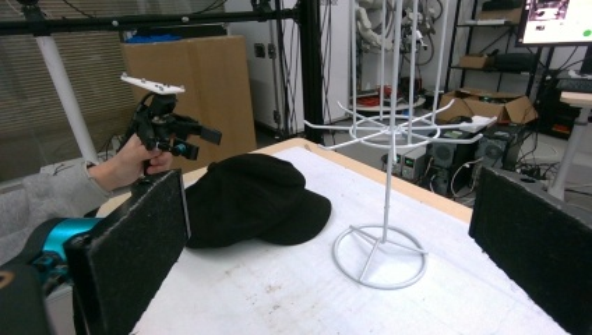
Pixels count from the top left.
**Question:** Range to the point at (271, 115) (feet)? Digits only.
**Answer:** 9.0

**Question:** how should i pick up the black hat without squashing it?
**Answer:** grip it gently by the brim and lift it slowly so the soft top keeps its shape.

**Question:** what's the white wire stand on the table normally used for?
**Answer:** hanging or displaying things

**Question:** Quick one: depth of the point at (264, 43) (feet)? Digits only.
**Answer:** 8.2

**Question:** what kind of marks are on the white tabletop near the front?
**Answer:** small brownish specks and smudges

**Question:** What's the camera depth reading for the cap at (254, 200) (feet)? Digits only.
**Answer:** 1.5

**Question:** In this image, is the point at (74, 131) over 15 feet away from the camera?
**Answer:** nope

